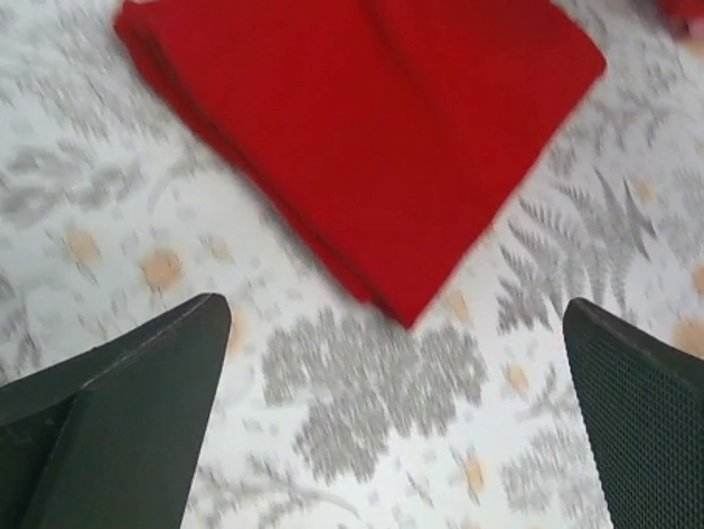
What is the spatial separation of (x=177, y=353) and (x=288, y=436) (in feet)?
0.675

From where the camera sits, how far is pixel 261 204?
1.086 ft

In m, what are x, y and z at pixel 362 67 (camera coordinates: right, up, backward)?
(0.007, 0.115, -0.351)

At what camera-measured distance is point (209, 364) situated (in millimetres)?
141

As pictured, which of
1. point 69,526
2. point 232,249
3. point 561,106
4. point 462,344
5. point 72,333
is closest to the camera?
point 69,526

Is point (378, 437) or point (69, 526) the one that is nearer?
point (69, 526)

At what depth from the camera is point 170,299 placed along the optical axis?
0.308 m

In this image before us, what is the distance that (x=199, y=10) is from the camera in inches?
12.38

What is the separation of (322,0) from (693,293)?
32.8cm

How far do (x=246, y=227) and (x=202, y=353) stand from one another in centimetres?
19.5

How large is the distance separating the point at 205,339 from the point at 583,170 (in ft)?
1.131

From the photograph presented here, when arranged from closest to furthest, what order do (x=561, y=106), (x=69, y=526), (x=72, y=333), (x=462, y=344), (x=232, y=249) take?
(x=69, y=526), (x=72, y=333), (x=232, y=249), (x=462, y=344), (x=561, y=106)

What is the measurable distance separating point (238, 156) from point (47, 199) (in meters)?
0.092

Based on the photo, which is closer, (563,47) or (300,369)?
(300,369)

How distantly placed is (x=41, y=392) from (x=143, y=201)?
0.236m

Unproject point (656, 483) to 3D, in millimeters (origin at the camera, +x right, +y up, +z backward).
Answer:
(48, -34, -94)

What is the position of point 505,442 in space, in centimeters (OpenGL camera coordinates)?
(9.0, -10.4, -35.5)

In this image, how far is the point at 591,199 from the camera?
1.344 feet

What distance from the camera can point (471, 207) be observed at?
1.158ft

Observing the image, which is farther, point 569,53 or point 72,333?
point 569,53

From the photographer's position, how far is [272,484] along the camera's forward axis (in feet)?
1.013

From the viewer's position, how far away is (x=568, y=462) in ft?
1.204

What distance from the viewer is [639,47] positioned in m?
0.454
